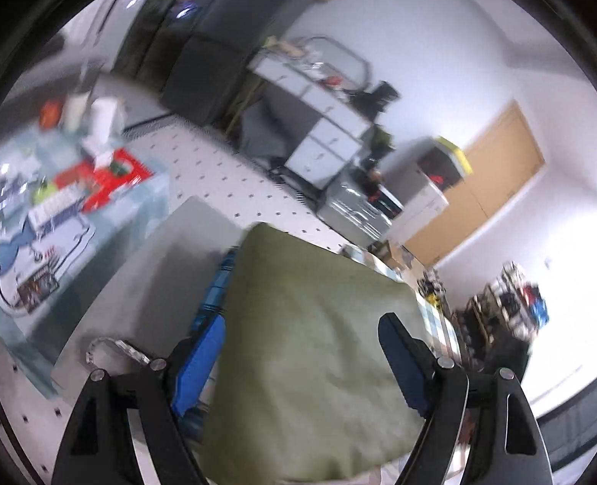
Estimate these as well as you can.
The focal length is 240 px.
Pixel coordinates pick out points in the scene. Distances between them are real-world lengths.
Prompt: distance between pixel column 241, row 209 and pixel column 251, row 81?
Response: Estimated: 96.7 centimeters.

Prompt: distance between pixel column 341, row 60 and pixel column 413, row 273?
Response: Estimated: 197.6 centimeters.

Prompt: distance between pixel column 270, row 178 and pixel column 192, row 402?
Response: Estimated: 153.6 centimeters.

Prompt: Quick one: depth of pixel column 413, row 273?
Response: Roughly 205.5 centimeters.

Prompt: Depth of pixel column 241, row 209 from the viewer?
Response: The camera is 114.6 centimeters from pixel column 241, row 209.

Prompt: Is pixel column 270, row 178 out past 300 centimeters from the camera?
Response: no

